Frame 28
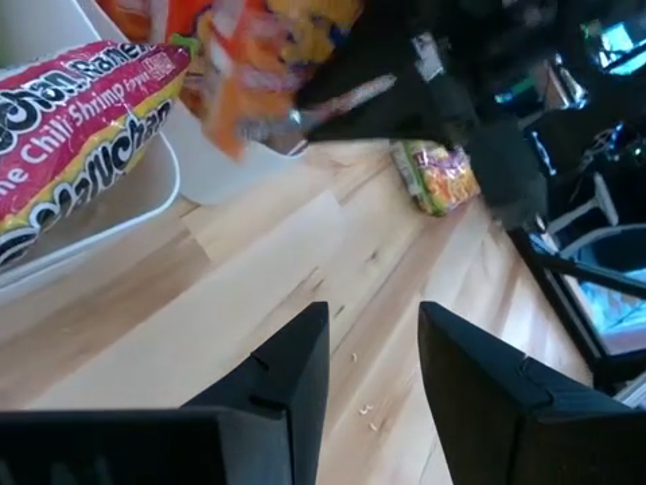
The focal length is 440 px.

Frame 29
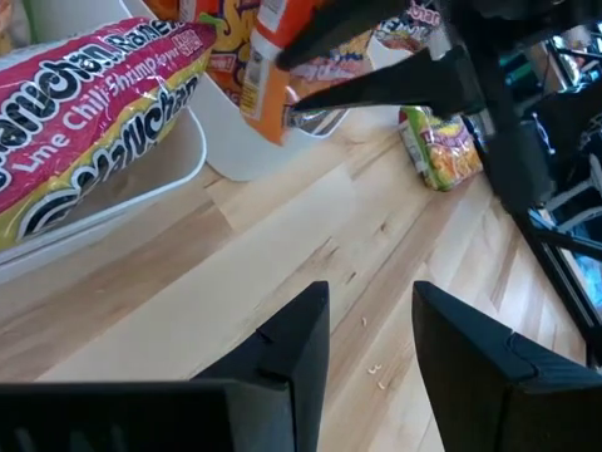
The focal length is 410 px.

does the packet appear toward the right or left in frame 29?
Left
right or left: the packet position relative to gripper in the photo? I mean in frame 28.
Left
